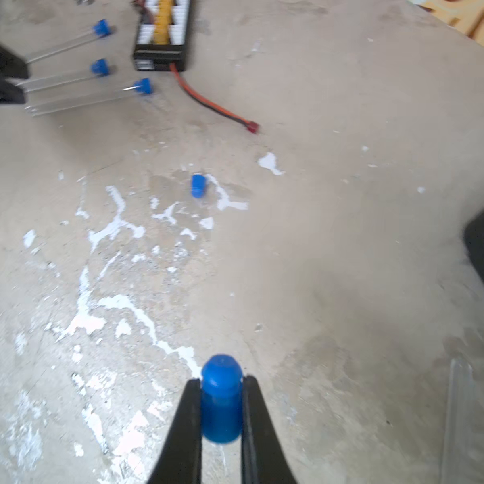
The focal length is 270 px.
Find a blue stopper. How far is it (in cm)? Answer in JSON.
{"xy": [221, 401], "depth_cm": 8.4}
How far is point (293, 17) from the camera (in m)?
0.38
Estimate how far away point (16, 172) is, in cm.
31.7
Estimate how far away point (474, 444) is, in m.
0.22
